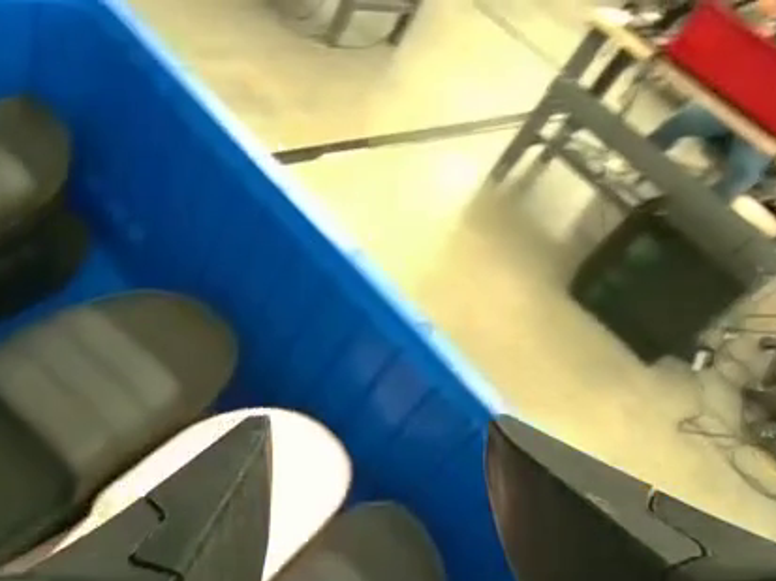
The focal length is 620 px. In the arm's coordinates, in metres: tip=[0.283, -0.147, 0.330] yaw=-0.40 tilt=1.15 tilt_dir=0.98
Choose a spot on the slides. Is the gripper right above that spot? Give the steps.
Slides: at (367, 527)
Where the gripper would land: below the picture
Error right in the picture ≈ 0.096 m
Error up in the picture ≈ 0.097 m
Picture right, in the arm's axes = (cos(yaw), sin(yaw)) = (cos(-0.40), sin(-0.40)) = (0.921, -0.389)
Picture up, in the arm's axes = (-sin(yaw), cos(yaw)) = (0.389, 0.921)
Move = error right × picture right + error up × picture up = 0.096 × (0.921, -0.389) + 0.097 × (0.389, 0.921) = (0.126, 0.052) m
New position = tip + move = (0.283, -0.147) + (0.126, 0.052) = (0.409, -0.095) m
Distance to move = √(0.126² + 0.052²) = 0.136 m
Lined up (within 0.02 m)? 0.136 ≥ 0.02, so no
